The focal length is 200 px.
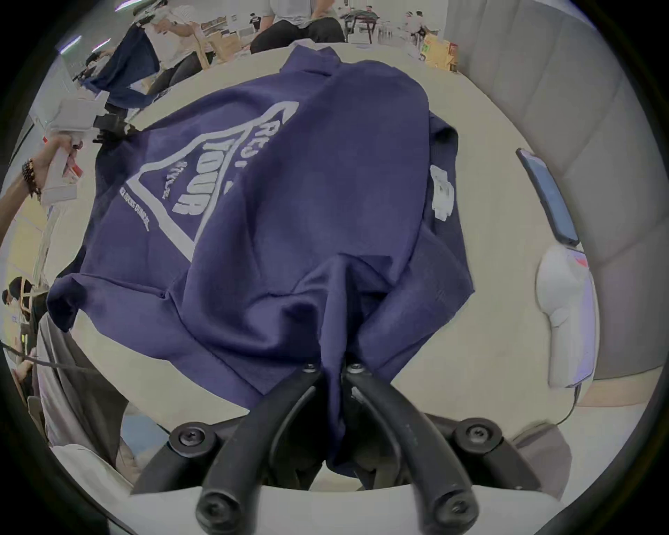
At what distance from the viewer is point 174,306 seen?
110mm

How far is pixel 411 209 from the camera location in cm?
13.1

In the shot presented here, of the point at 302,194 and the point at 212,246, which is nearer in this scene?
the point at 212,246

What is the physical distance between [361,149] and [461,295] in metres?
0.139

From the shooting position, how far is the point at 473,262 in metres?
0.132

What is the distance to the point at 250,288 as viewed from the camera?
0.406 ft

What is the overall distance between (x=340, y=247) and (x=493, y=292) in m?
0.127

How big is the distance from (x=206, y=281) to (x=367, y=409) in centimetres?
11.6

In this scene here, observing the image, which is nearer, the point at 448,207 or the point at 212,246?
the point at 212,246

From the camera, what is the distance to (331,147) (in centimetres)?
14.5

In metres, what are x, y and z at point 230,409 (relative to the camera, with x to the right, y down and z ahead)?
(-0.070, 0.095, 0.099)

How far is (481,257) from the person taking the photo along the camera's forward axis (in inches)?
5.23

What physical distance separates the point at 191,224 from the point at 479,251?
0.248 m

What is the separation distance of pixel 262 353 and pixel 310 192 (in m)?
0.115

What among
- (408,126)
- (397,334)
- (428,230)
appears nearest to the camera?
(397,334)

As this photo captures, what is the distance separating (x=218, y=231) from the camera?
11.8cm

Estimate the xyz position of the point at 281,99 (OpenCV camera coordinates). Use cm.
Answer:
(-6.2, -19.6, 17.0)

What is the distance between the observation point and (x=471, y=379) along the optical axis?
10.5 centimetres

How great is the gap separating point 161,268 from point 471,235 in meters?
0.260

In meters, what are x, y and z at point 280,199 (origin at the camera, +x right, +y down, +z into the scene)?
(-0.040, -0.050, 0.137)

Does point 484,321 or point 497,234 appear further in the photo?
point 497,234

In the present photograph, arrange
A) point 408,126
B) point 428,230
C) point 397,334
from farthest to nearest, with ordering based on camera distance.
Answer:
point 408,126 → point 428,230 → point 397,334

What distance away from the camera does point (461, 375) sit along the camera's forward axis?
107 millimetres
